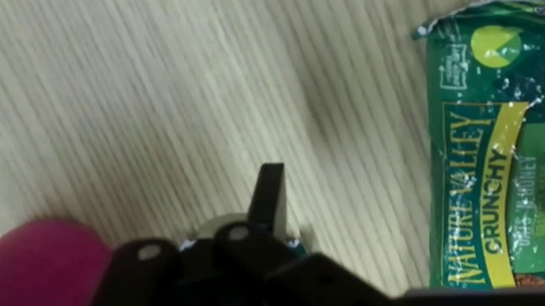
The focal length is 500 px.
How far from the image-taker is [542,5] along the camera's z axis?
139 mm

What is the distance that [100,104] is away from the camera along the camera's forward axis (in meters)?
0.199

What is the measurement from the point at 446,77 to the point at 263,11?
6.7 centimetres

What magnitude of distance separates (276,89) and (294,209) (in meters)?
0.048

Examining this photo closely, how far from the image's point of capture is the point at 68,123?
0.204m

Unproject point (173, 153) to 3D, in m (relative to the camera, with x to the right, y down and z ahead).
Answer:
(-0.037, 0.000, 0.200)

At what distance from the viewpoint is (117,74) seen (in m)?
0.193

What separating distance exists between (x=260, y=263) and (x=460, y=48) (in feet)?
0.288

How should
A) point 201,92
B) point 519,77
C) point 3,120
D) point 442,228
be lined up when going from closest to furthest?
point 519,77 < point 442,228 < point 201,92 < point 3,120

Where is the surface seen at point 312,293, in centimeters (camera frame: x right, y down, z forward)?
(0.7, 2.4, 8.7)

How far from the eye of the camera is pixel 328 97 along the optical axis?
18.0cm

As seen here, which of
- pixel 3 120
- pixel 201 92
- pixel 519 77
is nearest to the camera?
pixel 519 77

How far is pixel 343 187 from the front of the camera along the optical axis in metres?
0.191

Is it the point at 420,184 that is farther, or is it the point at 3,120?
the point at 3,120

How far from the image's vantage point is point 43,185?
0.711ft

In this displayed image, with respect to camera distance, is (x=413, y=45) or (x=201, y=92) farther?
(x=201, y=92)

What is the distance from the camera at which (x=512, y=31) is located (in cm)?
13.9

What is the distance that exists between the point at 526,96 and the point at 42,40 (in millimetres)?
169

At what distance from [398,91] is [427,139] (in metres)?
0.021

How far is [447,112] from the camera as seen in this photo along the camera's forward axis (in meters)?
0.152

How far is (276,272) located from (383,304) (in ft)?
0.072

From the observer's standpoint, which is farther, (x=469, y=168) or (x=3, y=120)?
(x=3, y=120)

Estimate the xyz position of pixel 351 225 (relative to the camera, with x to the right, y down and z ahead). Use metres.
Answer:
(0.031, 0.028, 0.196)
